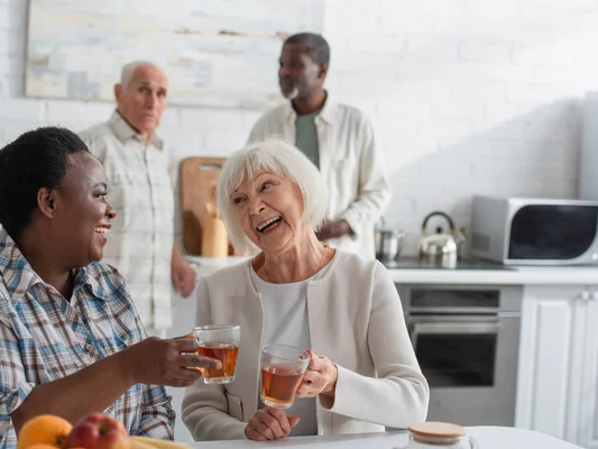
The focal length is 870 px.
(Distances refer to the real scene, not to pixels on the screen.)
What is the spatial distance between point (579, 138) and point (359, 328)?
3097mm

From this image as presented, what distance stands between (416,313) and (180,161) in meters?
1.27

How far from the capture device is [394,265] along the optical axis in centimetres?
391

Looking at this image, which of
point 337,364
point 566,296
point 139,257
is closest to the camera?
point 337,364

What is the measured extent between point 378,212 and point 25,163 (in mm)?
2160

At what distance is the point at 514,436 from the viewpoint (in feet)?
5.60

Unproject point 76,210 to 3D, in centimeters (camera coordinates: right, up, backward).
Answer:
(-41, 3, -162)

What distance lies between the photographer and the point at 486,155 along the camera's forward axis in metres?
4.48

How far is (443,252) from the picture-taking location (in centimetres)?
406

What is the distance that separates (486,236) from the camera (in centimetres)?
429

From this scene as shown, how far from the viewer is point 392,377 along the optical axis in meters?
1.86

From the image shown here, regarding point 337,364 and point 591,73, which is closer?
point 337,364

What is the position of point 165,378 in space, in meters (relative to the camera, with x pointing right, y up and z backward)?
(-0.22, -0.25, -1.41)

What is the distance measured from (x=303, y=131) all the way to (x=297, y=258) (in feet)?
5.16

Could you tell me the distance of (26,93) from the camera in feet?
12.4

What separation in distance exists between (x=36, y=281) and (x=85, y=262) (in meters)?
0.11

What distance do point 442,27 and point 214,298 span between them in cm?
273

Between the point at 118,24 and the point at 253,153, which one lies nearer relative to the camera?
the point at 253,153

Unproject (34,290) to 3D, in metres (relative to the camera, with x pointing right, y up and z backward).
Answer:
(-0.48, -0.12, -1.59)

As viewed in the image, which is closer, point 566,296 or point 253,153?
point 253,153

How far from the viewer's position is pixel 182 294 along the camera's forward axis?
11.6 ft

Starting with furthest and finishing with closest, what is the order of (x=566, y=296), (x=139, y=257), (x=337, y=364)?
(x=566, y=296), (x=139, y=257), (x=337, y=364)

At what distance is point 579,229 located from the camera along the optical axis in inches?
167
